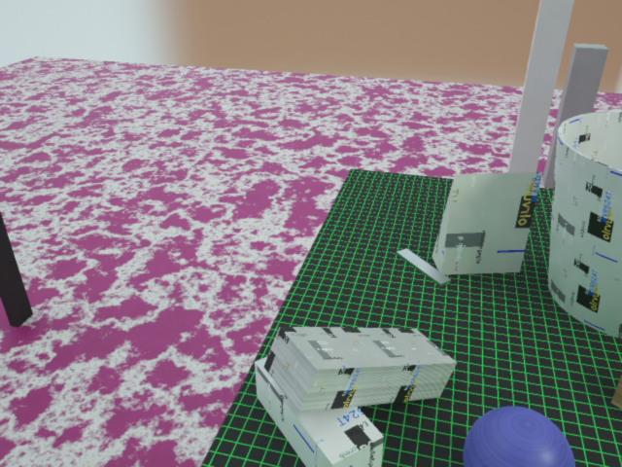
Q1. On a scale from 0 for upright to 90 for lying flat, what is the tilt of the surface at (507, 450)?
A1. approx. 53°

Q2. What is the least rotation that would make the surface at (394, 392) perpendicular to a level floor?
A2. approx. 0°

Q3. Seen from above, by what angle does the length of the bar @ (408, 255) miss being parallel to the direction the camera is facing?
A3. approx. 30°

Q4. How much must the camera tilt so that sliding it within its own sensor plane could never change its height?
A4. approx. 60°

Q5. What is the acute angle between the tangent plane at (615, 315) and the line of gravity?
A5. approx. 9°

